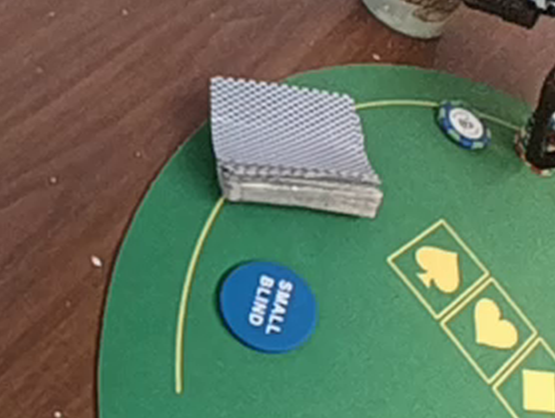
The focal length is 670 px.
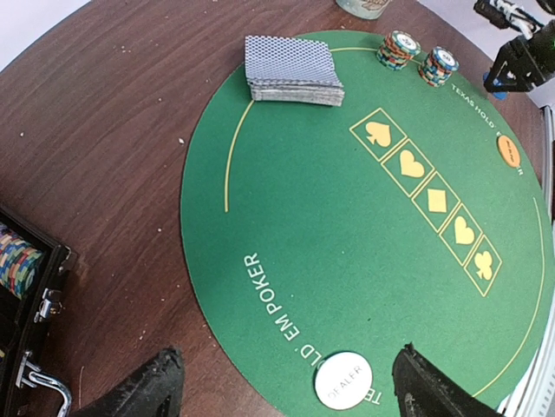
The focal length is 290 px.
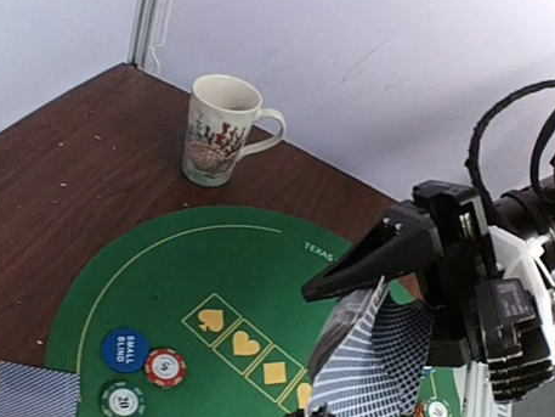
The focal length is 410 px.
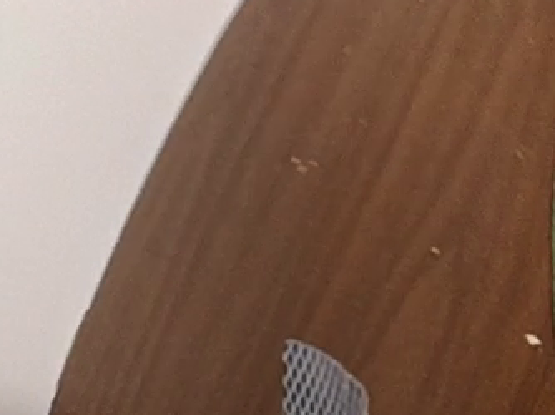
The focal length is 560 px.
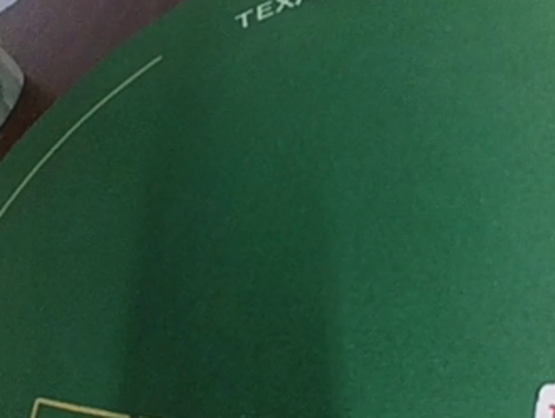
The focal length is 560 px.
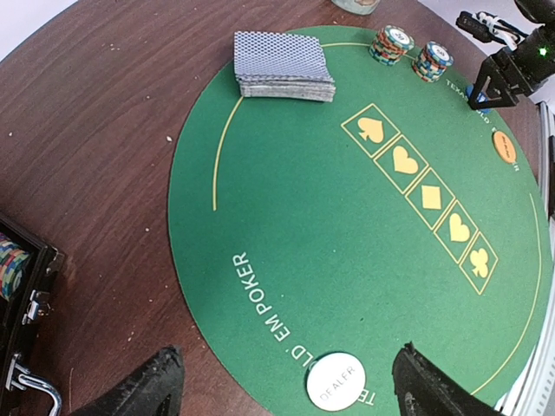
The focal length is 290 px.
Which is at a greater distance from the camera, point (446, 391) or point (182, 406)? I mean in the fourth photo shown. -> point (182, 406)
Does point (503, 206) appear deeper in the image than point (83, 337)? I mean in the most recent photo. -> yes
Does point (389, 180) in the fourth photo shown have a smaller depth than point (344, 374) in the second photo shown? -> no
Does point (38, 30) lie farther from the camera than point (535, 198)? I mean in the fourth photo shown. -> yes
